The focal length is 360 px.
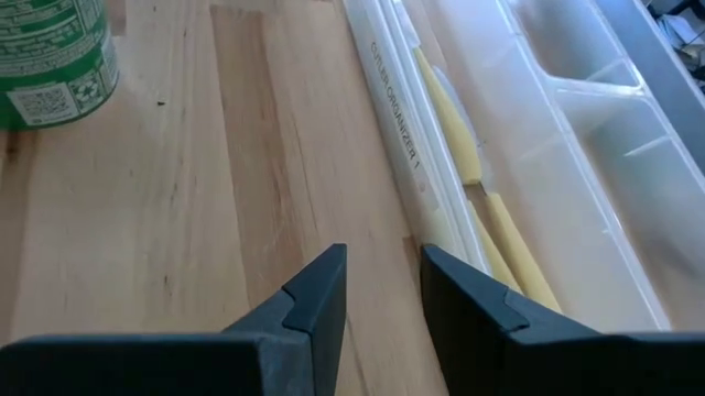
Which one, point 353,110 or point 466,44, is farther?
point 466,44

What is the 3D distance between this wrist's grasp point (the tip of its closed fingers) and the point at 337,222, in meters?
0.082

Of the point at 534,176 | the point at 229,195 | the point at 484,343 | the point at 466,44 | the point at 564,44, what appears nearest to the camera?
the point at 484,343

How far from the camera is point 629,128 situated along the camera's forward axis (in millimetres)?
274

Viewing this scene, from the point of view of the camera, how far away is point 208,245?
0.159 m

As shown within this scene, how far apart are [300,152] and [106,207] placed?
0.094 metres

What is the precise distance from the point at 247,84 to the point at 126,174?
0.081m

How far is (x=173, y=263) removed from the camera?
0.151 meters

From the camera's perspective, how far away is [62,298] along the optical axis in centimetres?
13.1

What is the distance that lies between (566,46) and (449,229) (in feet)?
0.880

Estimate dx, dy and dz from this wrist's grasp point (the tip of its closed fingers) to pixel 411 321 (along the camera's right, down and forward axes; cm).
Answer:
(2.0, 4.5, 7.3)

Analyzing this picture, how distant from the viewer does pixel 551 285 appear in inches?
8.50

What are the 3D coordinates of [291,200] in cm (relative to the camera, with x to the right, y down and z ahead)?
(-3.1, 0.1, 18.4)

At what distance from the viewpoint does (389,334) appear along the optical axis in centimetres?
17.5

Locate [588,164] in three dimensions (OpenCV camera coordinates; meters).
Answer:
(0.131, -0.019, 0.196)

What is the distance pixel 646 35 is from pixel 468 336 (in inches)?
17.00

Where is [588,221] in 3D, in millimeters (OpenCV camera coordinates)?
(130, 13, 194)

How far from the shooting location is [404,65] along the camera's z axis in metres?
0.180

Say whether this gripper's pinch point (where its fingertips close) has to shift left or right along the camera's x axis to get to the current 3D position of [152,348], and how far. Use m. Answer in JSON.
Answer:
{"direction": "left", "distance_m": 0.030}

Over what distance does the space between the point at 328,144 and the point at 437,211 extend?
0.256 ft

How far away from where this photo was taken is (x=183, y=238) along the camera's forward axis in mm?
156

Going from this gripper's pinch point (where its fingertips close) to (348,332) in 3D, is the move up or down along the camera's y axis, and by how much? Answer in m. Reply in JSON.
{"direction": "down", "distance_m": 0.045}

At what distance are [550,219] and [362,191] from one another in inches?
4.58

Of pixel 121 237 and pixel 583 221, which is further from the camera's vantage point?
pixel 583 221

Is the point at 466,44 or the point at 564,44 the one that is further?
the point at 564,44

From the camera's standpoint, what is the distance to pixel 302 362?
4.9cm

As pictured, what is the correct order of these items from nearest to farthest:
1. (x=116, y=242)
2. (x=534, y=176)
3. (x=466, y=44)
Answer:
(x=116, y=242)
(x=534, y=176)
(x=466, y=44)
